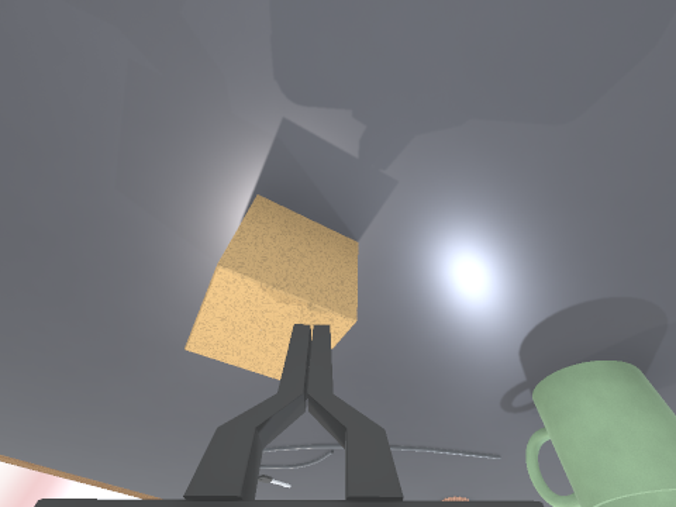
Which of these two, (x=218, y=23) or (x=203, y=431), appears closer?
(x=218, y=23)

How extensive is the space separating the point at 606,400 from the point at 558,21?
253mm

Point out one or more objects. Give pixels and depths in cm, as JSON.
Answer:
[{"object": "box", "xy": [275, 289], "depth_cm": 13.5}, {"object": "key", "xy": [271, 480], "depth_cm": 44.9}, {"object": "mug", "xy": [620, 442], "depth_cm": 20.9}]

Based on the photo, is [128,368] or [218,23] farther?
[128,368]

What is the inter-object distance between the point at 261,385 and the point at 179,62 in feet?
0.87

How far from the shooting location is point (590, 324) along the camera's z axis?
0.23 meters

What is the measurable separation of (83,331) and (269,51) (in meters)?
0.27

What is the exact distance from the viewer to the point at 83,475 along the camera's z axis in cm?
48.4

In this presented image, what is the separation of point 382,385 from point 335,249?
173mm

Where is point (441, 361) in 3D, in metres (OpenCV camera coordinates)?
(0.088, 0.091, 0.264)

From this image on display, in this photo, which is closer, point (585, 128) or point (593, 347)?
point (585, 128)

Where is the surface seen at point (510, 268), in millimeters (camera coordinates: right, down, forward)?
(112, 10, 200)

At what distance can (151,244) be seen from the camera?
206mm

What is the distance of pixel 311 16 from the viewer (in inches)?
5.07

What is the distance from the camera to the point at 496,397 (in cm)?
29.3

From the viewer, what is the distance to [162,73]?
146mm

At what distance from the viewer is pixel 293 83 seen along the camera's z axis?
0.14 m

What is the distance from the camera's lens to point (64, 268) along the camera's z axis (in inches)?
8.81
